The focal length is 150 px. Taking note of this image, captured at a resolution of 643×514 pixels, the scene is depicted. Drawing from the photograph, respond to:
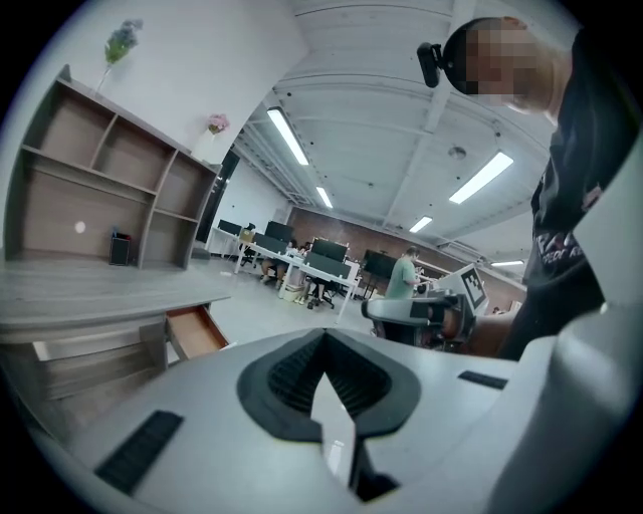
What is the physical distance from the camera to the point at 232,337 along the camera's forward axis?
121.7 centimetres

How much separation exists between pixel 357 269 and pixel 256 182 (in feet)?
12.022

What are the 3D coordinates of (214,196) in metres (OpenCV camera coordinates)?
(-2.530, -1.396, 2.958)

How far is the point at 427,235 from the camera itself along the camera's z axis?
4.099m

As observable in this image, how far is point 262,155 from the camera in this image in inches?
123.20

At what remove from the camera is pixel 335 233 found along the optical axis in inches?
183.95

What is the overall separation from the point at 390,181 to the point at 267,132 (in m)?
2.469

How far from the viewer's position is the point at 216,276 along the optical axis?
7.795 feet

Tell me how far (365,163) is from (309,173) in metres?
1.287

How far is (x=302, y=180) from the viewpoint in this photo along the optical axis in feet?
12.581

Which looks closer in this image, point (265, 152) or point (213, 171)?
point (213, 171)

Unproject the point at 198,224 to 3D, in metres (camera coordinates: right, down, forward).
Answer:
(-0.645, -0.165, 0.647)

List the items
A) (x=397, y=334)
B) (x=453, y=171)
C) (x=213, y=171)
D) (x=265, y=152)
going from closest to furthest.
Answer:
1. (x=397, y=334)
2. (x=213, y=171)
3. (x=453, y=171)
4. (x=265, y=152)

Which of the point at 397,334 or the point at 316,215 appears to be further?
the point at 316,215

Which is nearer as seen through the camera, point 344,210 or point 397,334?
point 397,334

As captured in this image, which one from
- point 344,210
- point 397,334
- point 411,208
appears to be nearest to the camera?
point 397,334

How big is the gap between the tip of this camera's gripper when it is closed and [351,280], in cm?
229.0

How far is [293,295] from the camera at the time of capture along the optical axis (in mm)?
2666

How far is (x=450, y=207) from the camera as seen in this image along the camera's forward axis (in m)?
2.463

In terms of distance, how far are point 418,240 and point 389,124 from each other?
12.095ft

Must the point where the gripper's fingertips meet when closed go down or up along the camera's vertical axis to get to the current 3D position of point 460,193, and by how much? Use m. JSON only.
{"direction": "up", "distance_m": 0.888}

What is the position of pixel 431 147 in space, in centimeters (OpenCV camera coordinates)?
(138.8, -141.2, 146.6)

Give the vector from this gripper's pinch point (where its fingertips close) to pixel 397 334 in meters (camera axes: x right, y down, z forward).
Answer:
(0.090, 0.051, 0.068)

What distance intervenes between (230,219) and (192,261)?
4.925ft

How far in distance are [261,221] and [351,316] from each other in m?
3.800

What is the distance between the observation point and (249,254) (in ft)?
12.189

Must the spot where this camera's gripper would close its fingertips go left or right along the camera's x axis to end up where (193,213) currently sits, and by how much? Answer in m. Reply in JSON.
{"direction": "left", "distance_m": 0.704}
